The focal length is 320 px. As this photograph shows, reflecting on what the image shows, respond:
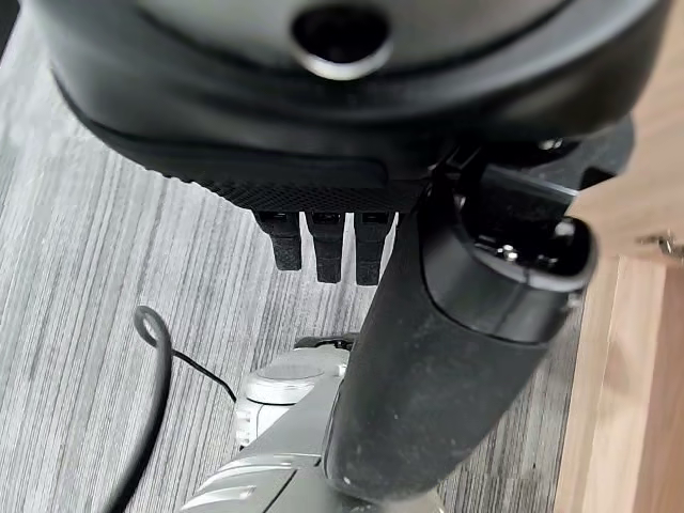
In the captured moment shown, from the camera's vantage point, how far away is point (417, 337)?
81 millimetres

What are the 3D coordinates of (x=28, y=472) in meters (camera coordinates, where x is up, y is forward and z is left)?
(-0.343, 0.526, 0.553)

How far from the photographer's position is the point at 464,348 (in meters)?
0.076

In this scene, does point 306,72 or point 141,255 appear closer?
point 306,72

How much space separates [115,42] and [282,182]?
0.032 m

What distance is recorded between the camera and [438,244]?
0.072 m

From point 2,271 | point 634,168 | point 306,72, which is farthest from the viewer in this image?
point 2,271

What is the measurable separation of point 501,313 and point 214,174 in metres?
0.066

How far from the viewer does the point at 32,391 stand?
0.537m

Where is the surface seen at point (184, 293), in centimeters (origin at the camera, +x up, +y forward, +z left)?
(-4.4, 57.3, 30.7)

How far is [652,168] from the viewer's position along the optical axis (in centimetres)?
43.4

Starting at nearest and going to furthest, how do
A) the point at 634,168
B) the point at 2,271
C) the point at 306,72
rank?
the point at 306,72
the point at 634,168
the point at 2,271

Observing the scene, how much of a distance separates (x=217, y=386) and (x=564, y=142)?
63.0 centimetres

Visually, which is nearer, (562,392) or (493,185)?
(493,185)

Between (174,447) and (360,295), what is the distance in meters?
0.416

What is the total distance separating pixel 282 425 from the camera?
21.6 centimetres

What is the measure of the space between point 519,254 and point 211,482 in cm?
17.5

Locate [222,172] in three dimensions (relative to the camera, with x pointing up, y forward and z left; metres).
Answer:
(0.019, 0.064, 0.027)

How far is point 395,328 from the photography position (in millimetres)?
86

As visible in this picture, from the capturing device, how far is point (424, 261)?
7.5 cm

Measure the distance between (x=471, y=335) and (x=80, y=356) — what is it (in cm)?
70.1

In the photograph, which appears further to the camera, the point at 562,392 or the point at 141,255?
the point at 562,392

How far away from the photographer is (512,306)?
0.067m
